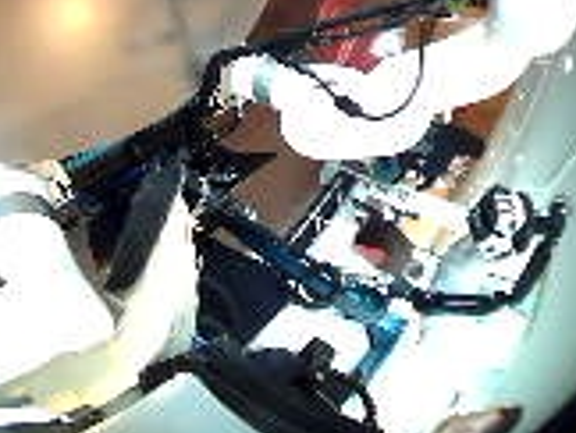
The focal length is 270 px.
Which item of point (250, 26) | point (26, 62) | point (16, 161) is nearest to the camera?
point (26, 62)

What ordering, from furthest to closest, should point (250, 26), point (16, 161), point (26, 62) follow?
point (250, 26) > point (16, 161) > point (26, 62)

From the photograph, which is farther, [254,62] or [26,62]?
[254,62]

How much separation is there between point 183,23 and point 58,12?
18.5cm

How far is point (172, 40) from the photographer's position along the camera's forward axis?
0.997 ft

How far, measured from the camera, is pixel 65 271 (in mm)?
224

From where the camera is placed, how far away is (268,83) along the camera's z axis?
422mm

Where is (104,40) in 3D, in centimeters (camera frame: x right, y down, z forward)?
(-22.7, -19.0, 23.2)

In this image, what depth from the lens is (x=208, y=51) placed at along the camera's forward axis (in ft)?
1.20

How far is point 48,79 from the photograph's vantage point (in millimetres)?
212

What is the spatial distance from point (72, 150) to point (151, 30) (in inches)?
8.12

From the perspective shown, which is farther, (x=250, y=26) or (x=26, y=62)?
(x=250, y=26)

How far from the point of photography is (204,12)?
0.31m

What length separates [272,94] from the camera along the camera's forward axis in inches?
16.74

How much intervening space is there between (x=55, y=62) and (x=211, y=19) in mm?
253

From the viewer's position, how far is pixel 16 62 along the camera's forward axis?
0.17 m

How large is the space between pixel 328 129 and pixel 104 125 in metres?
0.31

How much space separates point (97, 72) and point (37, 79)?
0.08m

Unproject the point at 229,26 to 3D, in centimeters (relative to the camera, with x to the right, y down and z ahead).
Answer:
(-9.2, -30.7, 36.6)

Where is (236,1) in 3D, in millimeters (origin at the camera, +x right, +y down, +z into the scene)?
(-77, -348, 345)

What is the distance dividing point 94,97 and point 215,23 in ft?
0.75

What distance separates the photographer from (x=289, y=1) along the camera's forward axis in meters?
1.38
